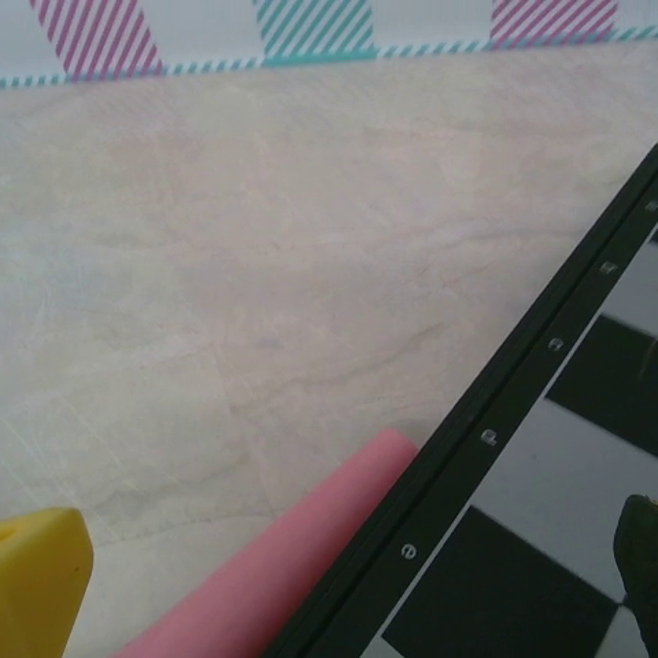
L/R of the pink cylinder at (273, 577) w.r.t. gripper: left
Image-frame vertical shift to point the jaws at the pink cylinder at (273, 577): down
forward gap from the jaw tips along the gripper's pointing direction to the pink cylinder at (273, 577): 1.3 in
